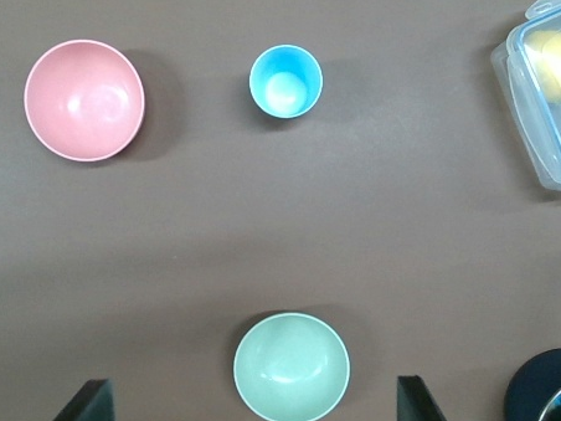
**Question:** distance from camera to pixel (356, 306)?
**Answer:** 601 millimetres.

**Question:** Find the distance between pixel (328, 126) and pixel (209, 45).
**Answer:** 174 millimetres.

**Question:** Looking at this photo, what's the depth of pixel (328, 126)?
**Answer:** 584 millimetres.

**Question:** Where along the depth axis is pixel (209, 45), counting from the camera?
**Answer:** 579 millimetres.

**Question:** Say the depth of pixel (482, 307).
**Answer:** 596 millimetres.

